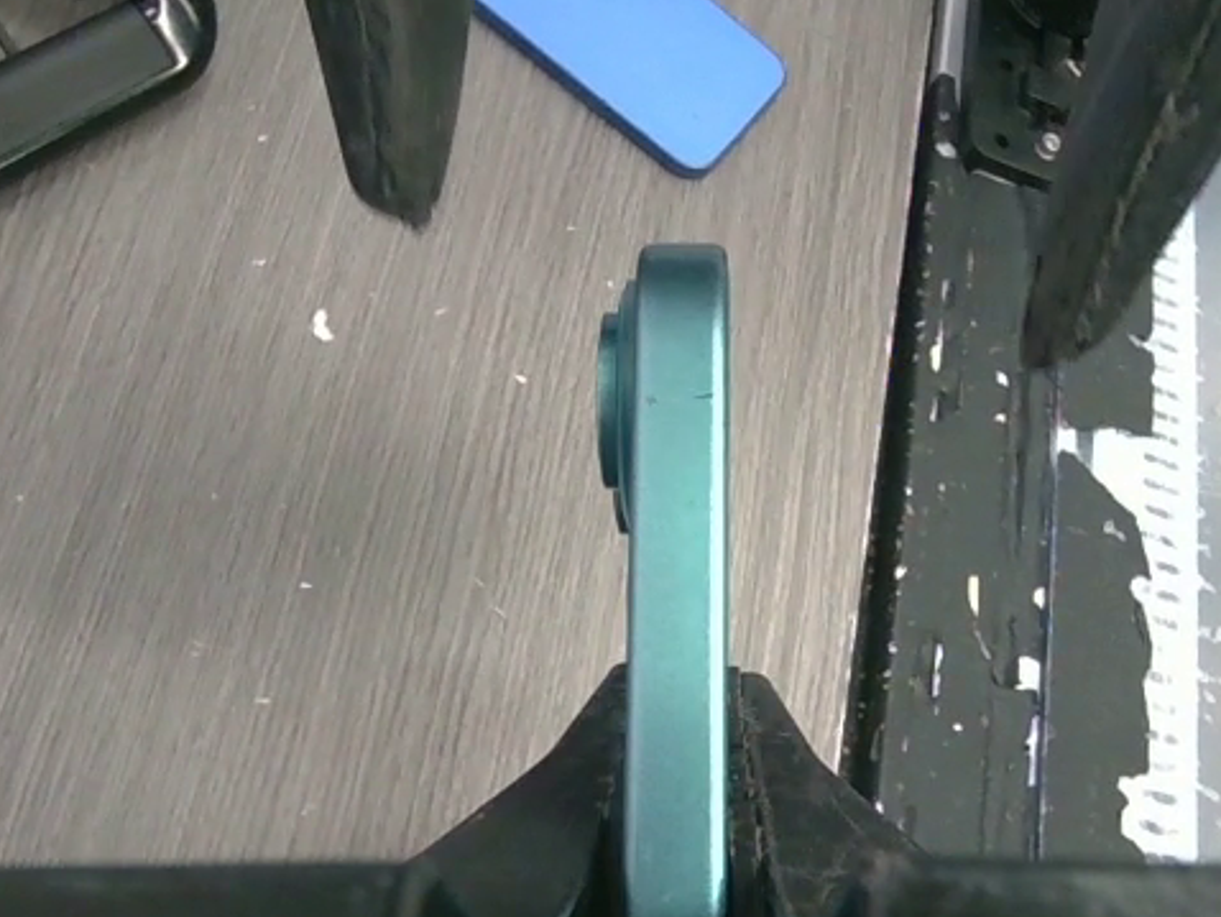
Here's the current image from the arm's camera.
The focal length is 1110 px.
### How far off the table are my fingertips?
I'd estimate 186 mm.

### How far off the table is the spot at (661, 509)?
It's 248 mm up.

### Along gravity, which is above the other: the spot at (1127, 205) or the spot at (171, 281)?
It's the spot at (1127, 205).

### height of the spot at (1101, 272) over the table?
Its height is 255 mm.

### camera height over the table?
It's 327 mm up.

